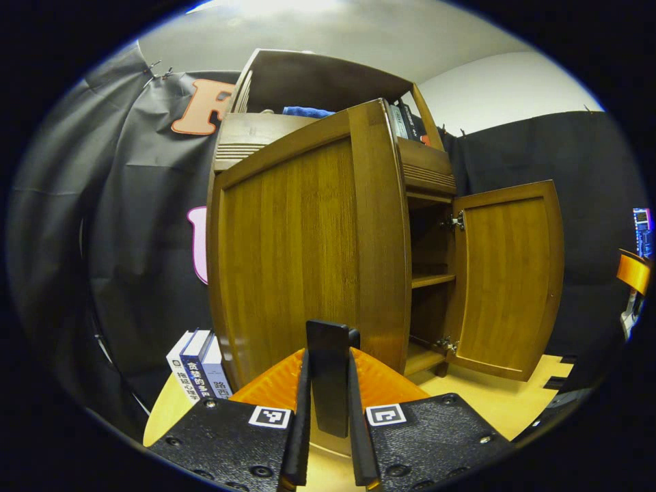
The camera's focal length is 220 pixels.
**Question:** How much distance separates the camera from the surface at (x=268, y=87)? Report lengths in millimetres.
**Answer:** approximately 546 mm

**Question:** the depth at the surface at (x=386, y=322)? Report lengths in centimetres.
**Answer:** approximately 13.7 cm

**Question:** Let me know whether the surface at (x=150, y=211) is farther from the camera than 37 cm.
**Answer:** yes

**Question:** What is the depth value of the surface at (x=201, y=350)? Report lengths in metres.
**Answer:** approximately 0.308 m

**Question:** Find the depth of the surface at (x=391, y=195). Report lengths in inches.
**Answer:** approximately 5.4 in

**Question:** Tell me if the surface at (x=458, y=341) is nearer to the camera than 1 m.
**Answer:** yes

